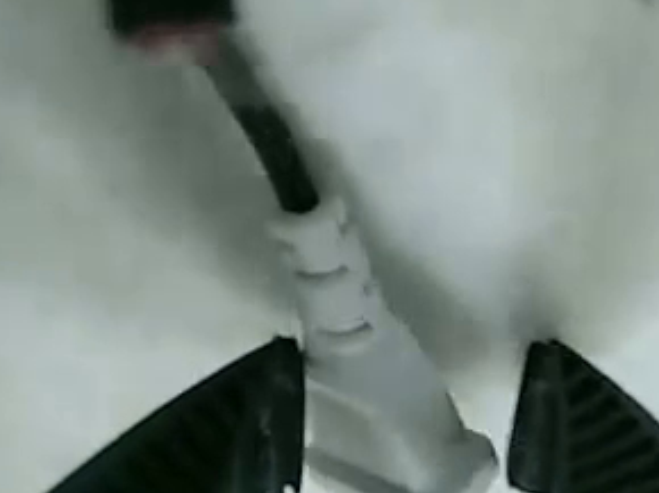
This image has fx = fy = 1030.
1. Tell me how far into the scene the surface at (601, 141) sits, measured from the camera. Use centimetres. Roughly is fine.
Close to 10 centimetres.
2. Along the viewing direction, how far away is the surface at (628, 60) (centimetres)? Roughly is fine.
10 centimetres or so.
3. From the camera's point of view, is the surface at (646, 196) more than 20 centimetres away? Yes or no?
No.
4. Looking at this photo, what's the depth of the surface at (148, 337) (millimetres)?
Somewhere near 138 millimetres.
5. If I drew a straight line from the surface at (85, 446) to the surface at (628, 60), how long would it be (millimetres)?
I'd say 100 millimetres.
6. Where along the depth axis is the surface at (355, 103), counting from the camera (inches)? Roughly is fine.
Estimated at 4 inches.
